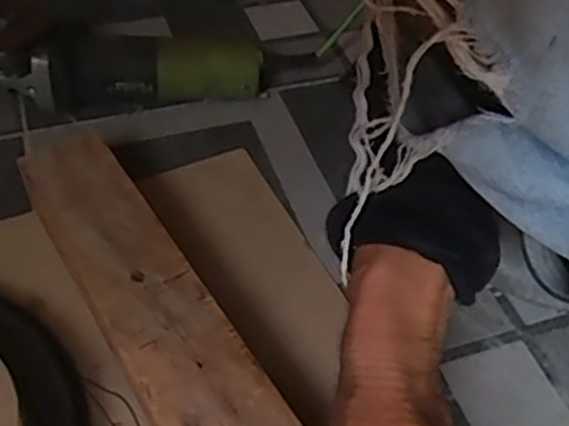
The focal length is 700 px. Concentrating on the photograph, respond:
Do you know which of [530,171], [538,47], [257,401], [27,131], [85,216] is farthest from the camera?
[27,131]

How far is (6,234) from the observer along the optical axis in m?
0.581

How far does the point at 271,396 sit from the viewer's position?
1.420 ft

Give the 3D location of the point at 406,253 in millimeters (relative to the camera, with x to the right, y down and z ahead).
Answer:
(56, 19, 321)

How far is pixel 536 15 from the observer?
6.83 inches

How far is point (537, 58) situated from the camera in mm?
181

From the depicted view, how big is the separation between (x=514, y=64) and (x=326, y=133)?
49.8 centimetres

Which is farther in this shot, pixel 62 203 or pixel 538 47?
pixel 62 203

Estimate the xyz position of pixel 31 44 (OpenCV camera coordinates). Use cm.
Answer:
(-23.7, -15.8, 65.2)

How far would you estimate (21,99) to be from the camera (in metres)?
0.669

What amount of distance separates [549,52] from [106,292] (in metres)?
0.373

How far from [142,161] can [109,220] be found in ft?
0.429

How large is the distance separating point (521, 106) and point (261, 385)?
292mm

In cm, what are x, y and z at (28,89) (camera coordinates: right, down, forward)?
(-24.4, -11.8, 66.2)

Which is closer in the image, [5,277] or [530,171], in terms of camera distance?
[530,171]

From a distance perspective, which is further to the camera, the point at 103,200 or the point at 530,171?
the point at 103,200

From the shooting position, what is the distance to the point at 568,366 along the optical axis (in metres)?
0.515

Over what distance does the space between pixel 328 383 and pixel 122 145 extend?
300mm

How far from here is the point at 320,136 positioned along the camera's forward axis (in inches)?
26.83

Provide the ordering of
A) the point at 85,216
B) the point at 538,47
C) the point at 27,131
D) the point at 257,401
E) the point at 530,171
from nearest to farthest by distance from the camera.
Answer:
the point at 538,47
the point at 530,171
the point at 257,401
the point at 85,216
the point at 27,131

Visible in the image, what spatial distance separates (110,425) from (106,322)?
0.070 m

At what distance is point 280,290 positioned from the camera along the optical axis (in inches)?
21.62

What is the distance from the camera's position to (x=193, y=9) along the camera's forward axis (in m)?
0.821
